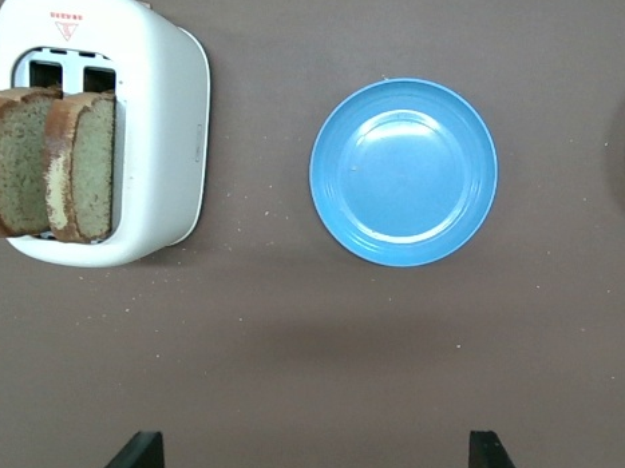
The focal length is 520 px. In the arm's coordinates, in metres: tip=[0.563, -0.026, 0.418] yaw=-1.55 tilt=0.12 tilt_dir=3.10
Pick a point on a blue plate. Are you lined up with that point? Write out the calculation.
Blue plate: at (404, 163)
Spot straight below the gripper: (344, 226)
Offset right in the image ≈ 0.067 m
Offset up in the image ≈ 0.066 m
Image right, in the arm's axes = (cos(yaw), sin(yaw)) = (cos(-1.55), sin(-1.55)) = (0.021, -1.000)
Image up, in the arm's axes = (-sin(yaw), cos(yaw)) = (1.000, 0.021)
Move = offset right × image right + offset up × image up = 0.067 × (0.021, -1.000) + 0.066 × (1.000, 0.021) = (0.067, -0.066) m
New position = tip + move = (0.563, -0.026) + (0.067, -0.066) = (0.630, -0.092) m
Distance to move = √(0.067² + (-0.066)²) = 0.094 m
Lined up (within 0.02 m)? 0.094 ≥ 0.02, so no
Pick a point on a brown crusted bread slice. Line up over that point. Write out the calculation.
Brown crusted bread slice: at (3, 121)
Spot straight below the gripper: (344, 226)
Offset right in the image ≈ -0.220 m
Offset up in the image ≈ 0.111 m
Image right, in the arm's axes = (cos(yaw), sin(yaw)) = (cos(-1.55), sin(-1.55)) = (0.021, -1.000)
Image up, in the arm's axes = (-sin(yaw), cos(yaw)) = (1.000, 0.021)
Move = offset right × image right + offset up × image up = -0.220 × (0.021, -1.000) + 0.111 × (1.000, 0.021) = (0.106, 0.222) m
New position = tip + move = (0.563, -0.026) + (0.106, 0.222) = (0.669, 0.196) m
Distance to move = √(0.106² + 0.222²) = 0.246 m
Lined up to begin with (within 0.02 m)? 0.246 ≥ 0.02, so no
